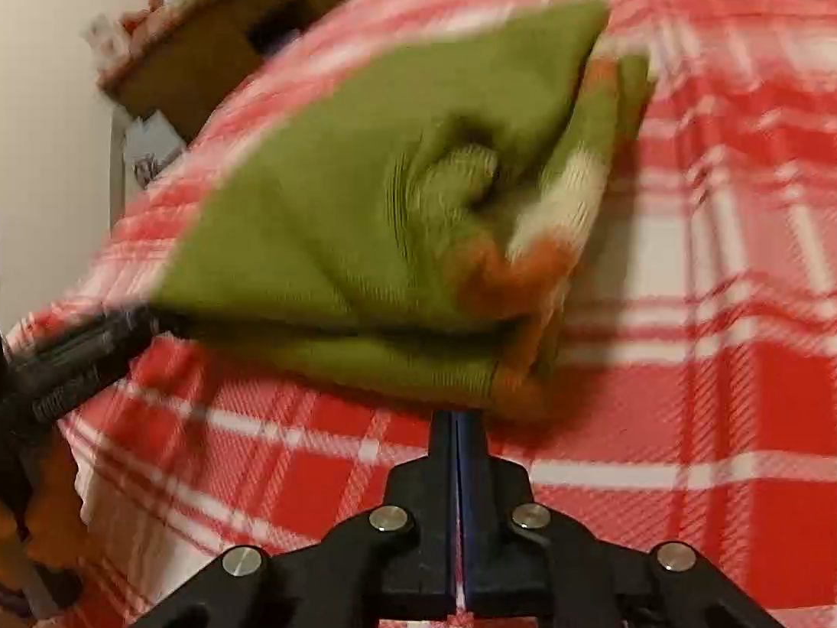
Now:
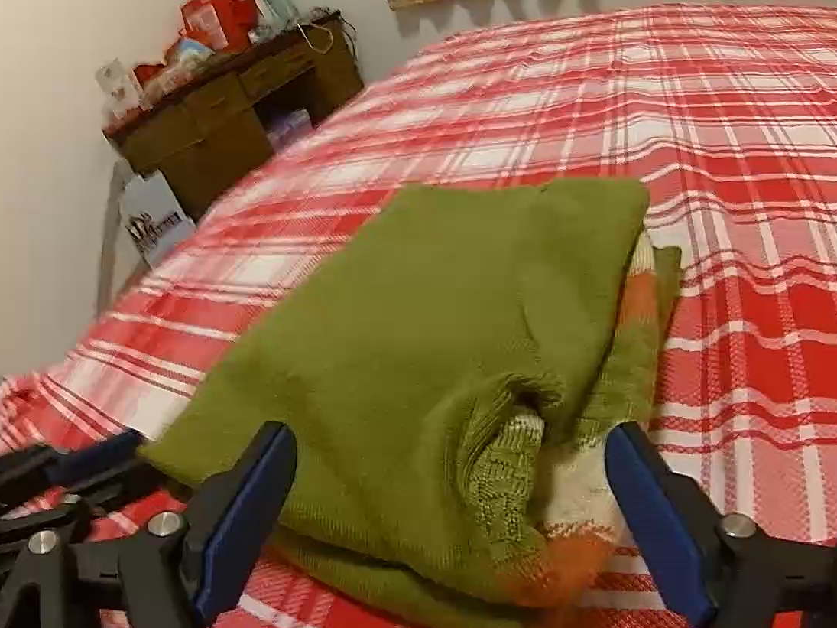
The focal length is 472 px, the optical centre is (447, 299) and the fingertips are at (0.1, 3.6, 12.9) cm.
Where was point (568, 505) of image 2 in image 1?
[527, 227]
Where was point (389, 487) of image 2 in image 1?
[346, 237]
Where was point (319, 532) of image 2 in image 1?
[294, 307]
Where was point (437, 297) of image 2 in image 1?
[407, 102]
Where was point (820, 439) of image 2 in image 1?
[806, 200]
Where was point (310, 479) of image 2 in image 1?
[280, 262]
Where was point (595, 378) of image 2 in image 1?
[557, 136]
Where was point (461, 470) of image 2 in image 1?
[407, 191]
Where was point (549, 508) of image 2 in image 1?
[512, 239]
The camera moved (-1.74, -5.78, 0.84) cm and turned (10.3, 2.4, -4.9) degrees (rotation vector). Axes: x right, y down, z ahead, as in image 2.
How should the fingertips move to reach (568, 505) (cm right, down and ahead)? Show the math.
Match in image 1: (527, 227)
Lens distortion: too large to triangulate
Depth by eye ≈ 13.3 cm
Right of the camera ≈ 3.8 cm
Down from the camera ≈ 6.4 cm
Offset = (right, down, depth) - fingertips = (3.8, 6.4, 13.3) - (0.1, 3.6, 12.9) = (3.7, 2.8, 0.4) cm
Would closing now pinch that exact spot? no
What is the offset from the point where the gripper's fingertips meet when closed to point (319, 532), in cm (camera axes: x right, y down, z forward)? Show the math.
Match in image 1: (294, 307)
Lens distortion: too large to triangulate
Depth by eye ≈ 15.2 cm
Right of the camera ≈ -4.6 cm
Down from the camera ≈ 8.5 cm
Offset = (right, down, depth) - fingertips = (-4.6, 8.5, 15.2) - (0.1, 3.6, 12.9) = (-4.7, 4.9, 2.3) cm
Would closing now pinch that exact spot? no
